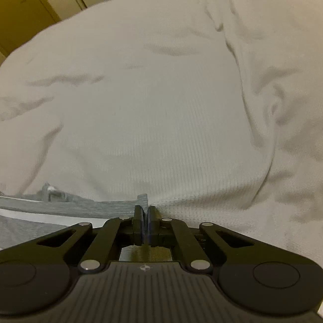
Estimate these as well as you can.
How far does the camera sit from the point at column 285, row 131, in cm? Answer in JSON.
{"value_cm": 16.4}

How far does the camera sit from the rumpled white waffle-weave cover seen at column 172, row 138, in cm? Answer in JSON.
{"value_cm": 21.6}

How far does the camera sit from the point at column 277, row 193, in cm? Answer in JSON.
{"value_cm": 16.1}

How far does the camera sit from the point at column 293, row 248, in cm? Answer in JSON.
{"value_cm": 13.4}

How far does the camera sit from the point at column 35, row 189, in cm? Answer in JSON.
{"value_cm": 25.6}

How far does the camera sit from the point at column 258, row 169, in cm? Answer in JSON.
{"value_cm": 17.5}

